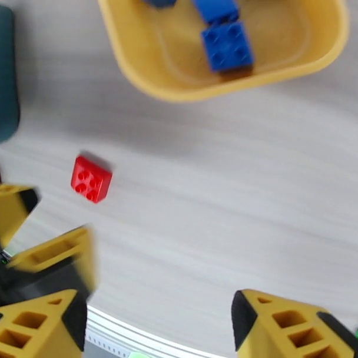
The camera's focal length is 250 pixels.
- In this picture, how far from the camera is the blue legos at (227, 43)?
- Somewhere near 14.6 centimetres.
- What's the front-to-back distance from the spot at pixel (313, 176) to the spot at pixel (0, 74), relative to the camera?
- 3.2 centimetres, approximately.
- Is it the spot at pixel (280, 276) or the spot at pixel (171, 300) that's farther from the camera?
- The spot at pixel (171, 300), by depth.
